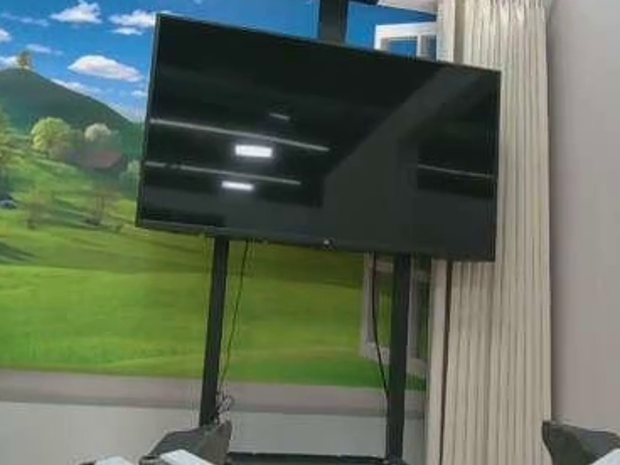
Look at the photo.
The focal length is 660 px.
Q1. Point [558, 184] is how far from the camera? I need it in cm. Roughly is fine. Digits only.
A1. 197

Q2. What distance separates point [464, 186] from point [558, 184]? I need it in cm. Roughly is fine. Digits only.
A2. 36

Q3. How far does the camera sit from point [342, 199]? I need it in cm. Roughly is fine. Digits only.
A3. 176

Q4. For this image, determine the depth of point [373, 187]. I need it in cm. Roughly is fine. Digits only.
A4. 178

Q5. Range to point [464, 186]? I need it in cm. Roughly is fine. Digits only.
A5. 182

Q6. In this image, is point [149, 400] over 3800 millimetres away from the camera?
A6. No

